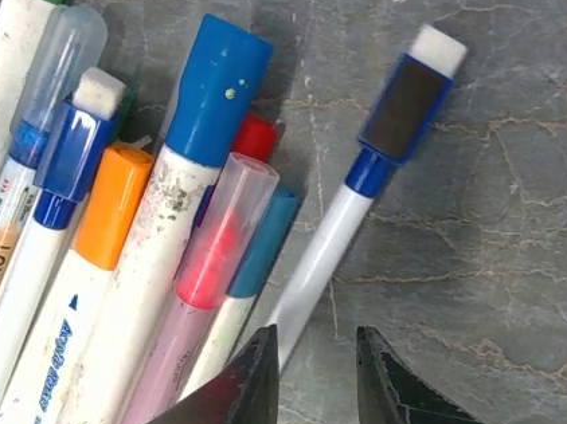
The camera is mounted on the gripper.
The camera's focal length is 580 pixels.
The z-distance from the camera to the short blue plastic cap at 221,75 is 126 millimeters.
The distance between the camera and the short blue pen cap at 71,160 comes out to 137 millimeters.
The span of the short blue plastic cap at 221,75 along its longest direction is 30 millimeters.
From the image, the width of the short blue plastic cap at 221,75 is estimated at 16 millimeters.
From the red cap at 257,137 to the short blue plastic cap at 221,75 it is 21 millimeters.
